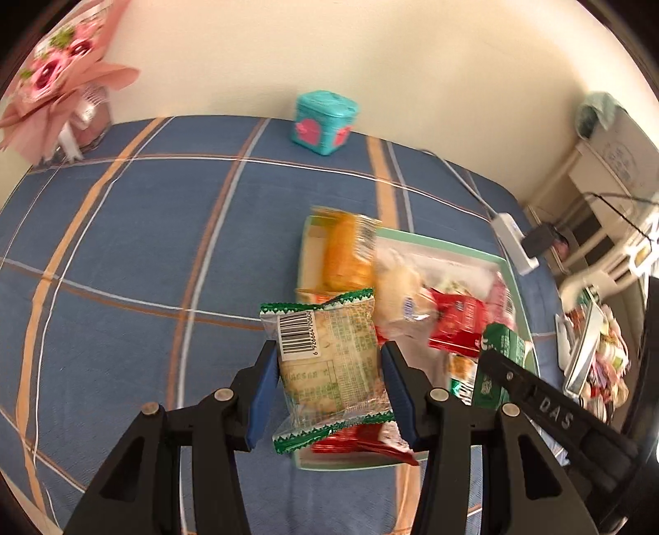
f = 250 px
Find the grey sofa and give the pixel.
Not in the image.
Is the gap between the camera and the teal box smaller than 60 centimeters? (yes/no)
Yes.
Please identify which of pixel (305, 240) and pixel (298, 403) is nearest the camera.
pixel (298, 403)
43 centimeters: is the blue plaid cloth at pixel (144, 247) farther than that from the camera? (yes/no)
No.
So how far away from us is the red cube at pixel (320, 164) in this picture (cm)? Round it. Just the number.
Red cube not found.
